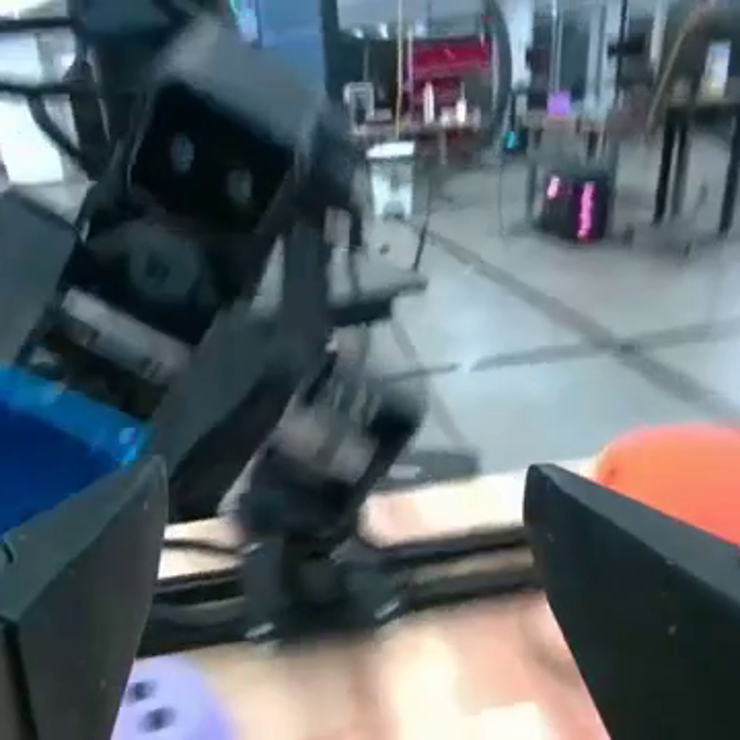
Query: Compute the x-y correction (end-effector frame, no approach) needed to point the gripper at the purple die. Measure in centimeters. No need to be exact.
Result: Correction is 8 centimeters left and 28 centimeters down.
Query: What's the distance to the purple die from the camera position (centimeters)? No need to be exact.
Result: It's 41 centimeters away.
